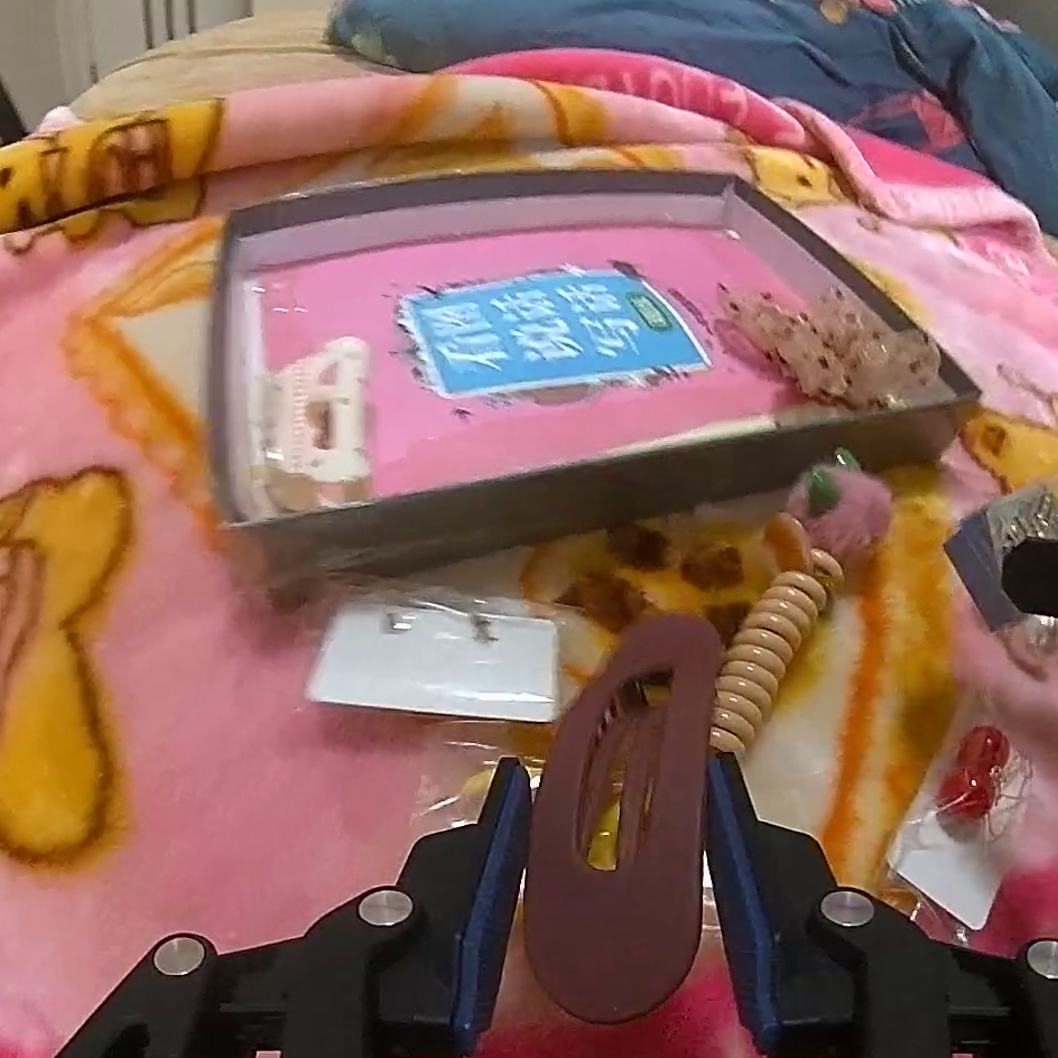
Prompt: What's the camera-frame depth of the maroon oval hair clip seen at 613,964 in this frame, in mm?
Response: 103 mm

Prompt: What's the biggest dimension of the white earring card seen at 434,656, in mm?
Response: 66 mm

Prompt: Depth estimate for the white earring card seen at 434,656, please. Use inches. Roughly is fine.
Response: 7 in

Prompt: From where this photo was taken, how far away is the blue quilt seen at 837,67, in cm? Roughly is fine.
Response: 49 cm

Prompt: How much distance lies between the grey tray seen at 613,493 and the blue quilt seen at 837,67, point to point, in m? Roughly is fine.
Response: 0.60 m

